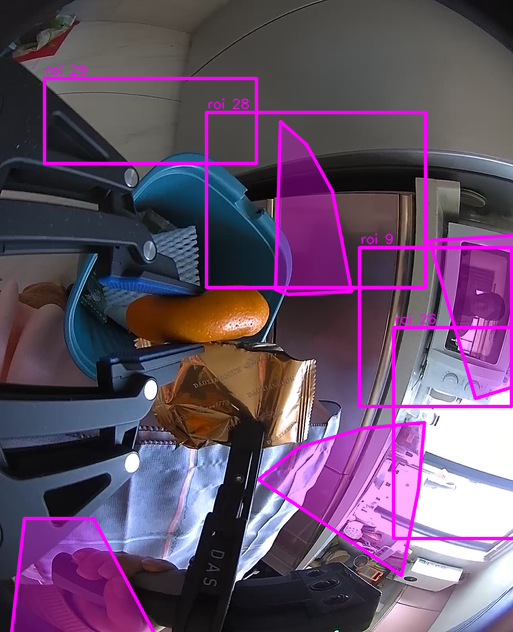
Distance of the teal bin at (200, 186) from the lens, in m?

0.189 m

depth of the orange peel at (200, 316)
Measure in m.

0.109 m

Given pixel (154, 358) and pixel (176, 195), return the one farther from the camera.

pixel (176, 195)

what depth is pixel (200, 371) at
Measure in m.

0.142 m

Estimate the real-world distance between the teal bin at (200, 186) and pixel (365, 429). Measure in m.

0.573 m

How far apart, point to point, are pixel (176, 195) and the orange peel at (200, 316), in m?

0.177 m

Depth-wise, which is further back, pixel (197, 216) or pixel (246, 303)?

pixel (197, 216)

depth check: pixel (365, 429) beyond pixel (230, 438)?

yes

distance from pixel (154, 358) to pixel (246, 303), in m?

0.056 m

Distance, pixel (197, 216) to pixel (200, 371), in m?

0.190 m

